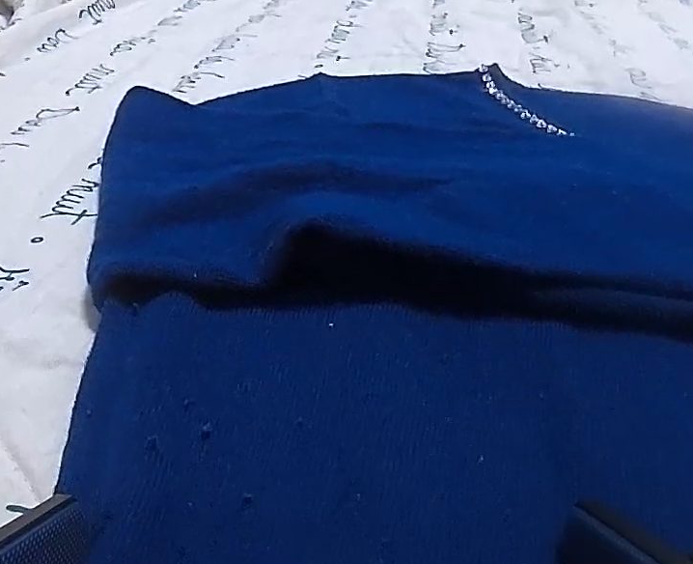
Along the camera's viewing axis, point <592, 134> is thirty-two centimetres out.
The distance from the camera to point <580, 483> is sixteen centimetres.
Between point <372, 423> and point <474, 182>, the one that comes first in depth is point <372, 423>.
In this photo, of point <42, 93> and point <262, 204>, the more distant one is point <42, 93>.
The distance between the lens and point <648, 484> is sixteen centimetres.
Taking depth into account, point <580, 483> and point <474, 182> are thirteen centimetres apart.
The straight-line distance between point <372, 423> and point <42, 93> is thirty-two centimetres.
